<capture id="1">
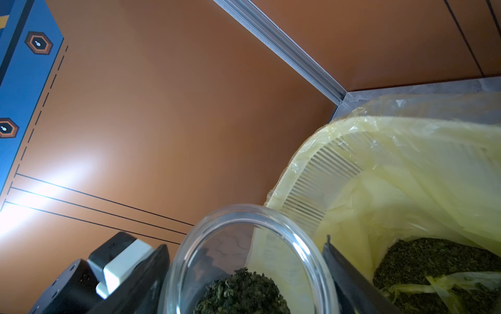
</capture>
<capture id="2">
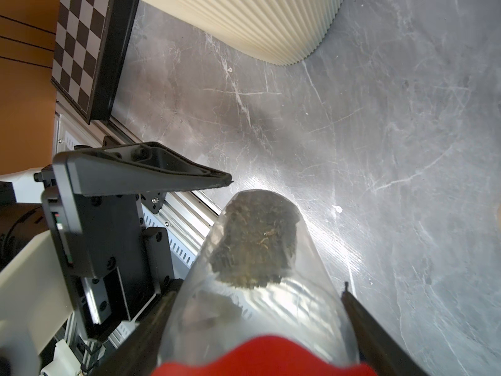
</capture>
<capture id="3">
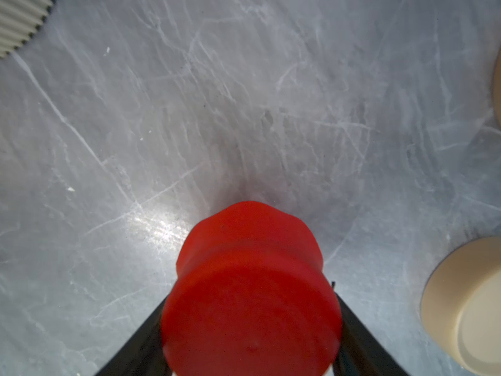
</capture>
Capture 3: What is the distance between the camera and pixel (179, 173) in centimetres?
11.7 cm
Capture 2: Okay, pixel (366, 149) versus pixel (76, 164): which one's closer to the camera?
Pixel (76, 164)
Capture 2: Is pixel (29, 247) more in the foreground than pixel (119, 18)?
Yes
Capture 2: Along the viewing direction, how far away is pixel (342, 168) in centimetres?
27.4 cm
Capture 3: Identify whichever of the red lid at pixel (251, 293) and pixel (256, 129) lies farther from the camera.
Pixel (256, 129)
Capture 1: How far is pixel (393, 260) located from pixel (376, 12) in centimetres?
45.4 cm
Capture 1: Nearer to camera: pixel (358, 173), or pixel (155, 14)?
Pixel (358, 173)
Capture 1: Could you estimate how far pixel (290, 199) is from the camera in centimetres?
26.1 cm
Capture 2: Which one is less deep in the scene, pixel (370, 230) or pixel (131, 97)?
Pixel (370, 230)
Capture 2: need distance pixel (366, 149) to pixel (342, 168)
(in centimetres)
3.5 cm
